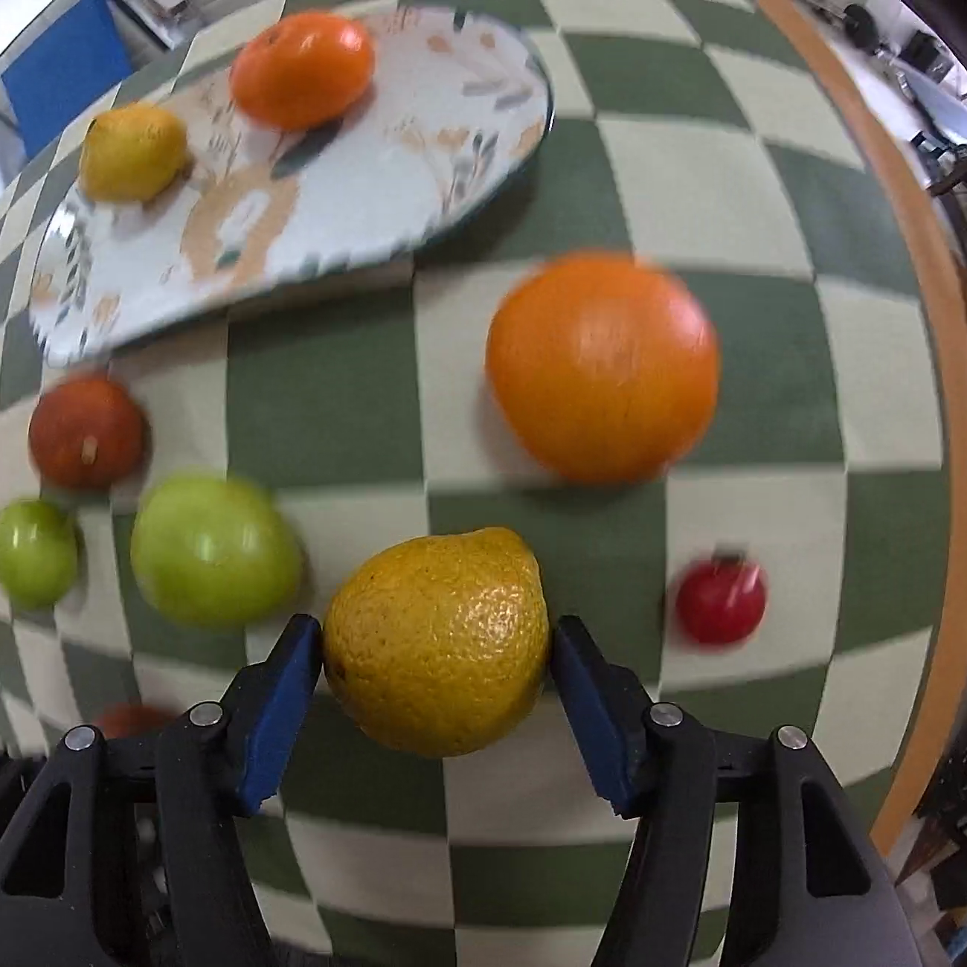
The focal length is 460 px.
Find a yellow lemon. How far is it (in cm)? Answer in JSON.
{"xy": [435, 639], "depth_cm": 9.3}
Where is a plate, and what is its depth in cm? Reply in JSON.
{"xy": [270, 210], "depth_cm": 15.1}
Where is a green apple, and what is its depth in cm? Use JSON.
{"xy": [216, 559], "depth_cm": 12.3}
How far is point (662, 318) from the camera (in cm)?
9.3
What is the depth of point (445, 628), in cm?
9.4
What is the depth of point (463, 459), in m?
0.150
